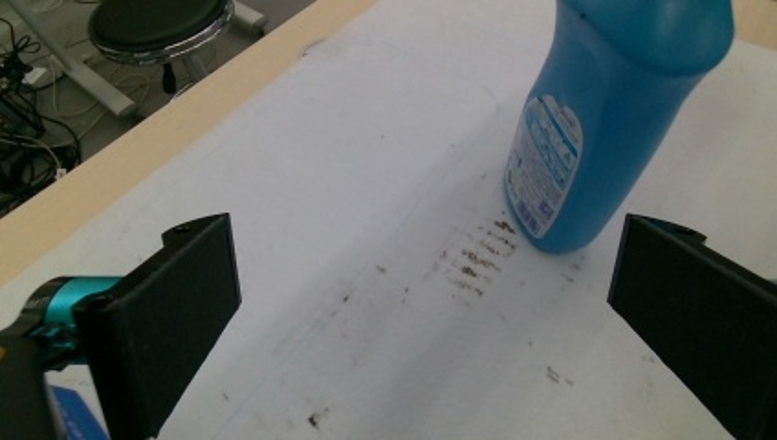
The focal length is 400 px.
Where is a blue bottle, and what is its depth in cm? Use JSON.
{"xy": [638, 48], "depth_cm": 14.9}
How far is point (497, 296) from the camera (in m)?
0.264
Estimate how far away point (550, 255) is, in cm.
27.7
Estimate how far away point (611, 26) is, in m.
0.154
